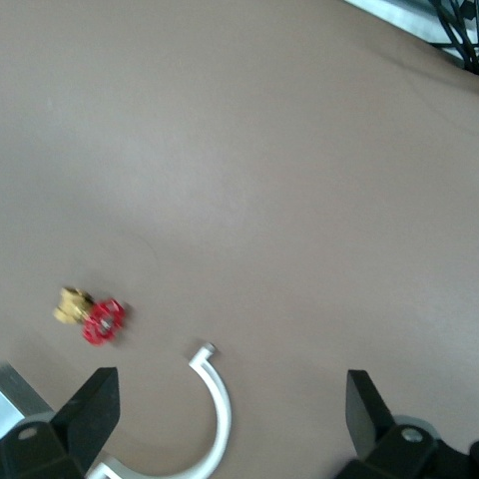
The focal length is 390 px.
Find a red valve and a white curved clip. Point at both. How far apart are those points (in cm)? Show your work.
Red valve: at (104, 321), depth ≈ 41.3 cm
White curved clip: at (217, 384), depth ≈ 41.8 cm
Difference in the image plane ≈ 13.9 cm
Depth difference = 41.8 - 41.3 = 0.5 cm
Straight-line distance = sqrt(difference in the image plane^2 + depth difference^2) = sqrt(13.9^2 + 0.5^2) = 13.9 cm
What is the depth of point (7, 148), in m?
0.466
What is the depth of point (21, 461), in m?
0.092
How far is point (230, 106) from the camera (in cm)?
44.4
